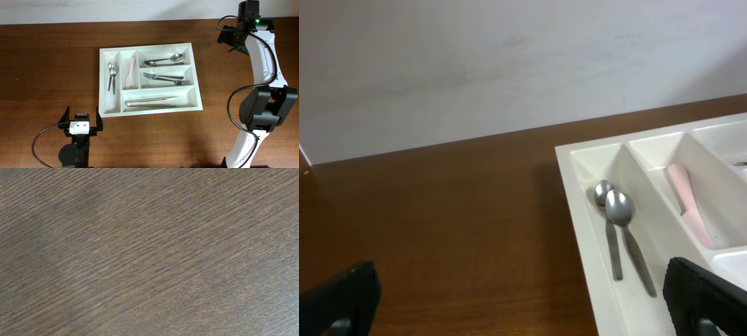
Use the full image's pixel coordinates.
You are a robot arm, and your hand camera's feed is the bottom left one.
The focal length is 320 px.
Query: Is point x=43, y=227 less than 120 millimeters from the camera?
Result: nope
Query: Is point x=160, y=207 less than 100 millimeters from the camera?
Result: nope
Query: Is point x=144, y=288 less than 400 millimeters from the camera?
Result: yep
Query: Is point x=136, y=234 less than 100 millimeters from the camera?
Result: nope
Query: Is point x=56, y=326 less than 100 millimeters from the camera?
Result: nope
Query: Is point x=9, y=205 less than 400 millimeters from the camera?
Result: yep
